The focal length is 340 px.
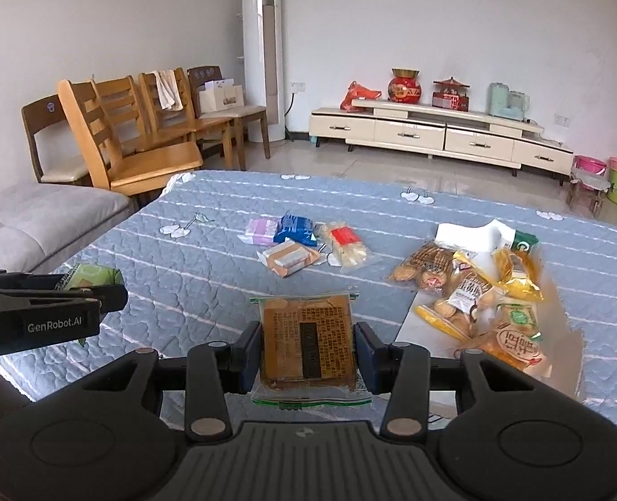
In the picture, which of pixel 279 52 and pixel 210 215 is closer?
pixel 210 215

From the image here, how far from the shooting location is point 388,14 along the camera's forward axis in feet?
6.958

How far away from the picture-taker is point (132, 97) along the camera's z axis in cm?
168.2

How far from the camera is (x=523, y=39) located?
1.793 metres

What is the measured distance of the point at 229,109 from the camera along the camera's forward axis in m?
2.187

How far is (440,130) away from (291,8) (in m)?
1.642

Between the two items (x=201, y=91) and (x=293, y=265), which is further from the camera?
(x=201, y=91)

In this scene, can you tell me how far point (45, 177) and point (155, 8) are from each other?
1368 mm

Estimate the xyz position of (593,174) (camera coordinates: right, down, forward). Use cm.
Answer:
(188.8, -51.2, 160.3)

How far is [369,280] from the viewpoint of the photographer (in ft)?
1.355

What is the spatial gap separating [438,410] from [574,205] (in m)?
2.227

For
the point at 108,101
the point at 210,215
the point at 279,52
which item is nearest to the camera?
the point at 210,215

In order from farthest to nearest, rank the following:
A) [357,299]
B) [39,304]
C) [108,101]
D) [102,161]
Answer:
[108,101], [102,161], [357,299], [39,304]

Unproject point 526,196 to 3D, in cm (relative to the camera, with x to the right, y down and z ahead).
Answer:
(144.3, -36.2, 188.4)

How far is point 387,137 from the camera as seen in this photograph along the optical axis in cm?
243.6

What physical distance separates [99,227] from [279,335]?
2.905ft

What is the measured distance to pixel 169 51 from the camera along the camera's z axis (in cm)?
191.0

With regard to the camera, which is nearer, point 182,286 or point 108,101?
point 182,286

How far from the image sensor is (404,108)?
2.288 m

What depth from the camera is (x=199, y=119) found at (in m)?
2.001

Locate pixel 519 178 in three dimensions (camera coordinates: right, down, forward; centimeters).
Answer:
(158.5, -54.4, 215.0)

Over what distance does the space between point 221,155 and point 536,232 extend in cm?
237.9

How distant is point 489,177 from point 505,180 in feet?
0.392
